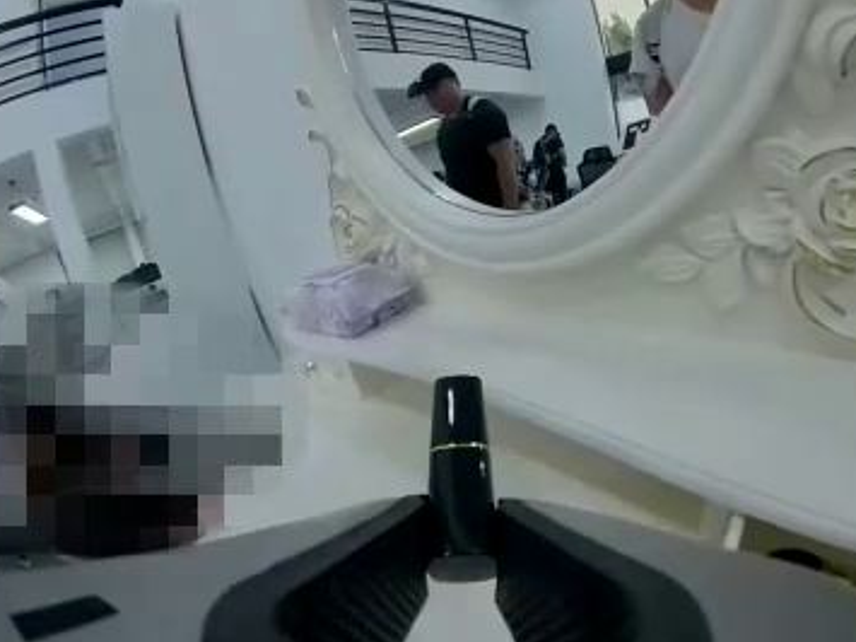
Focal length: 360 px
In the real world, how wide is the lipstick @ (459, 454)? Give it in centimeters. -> 2.0cm
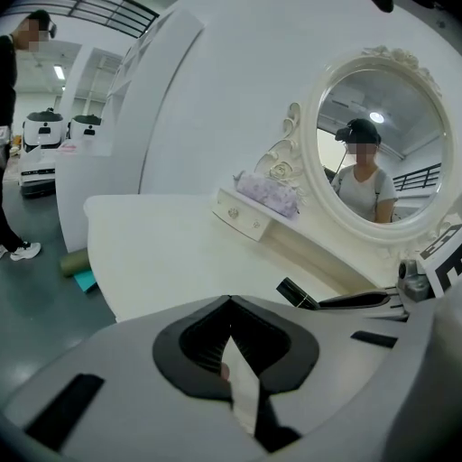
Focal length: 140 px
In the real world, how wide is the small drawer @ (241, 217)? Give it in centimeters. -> 6.5cm
